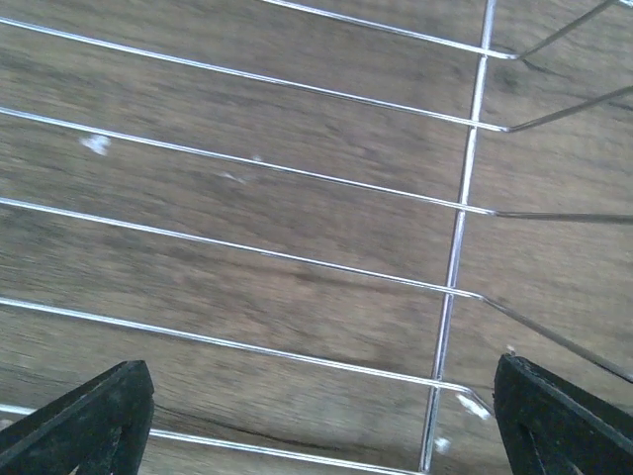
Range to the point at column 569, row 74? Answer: 180 mm
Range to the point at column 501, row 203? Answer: 168 mm
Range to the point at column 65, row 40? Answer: 156 mm
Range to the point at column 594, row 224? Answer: 172 mm
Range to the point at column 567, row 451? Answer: 67 mm
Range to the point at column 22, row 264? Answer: 144 mm
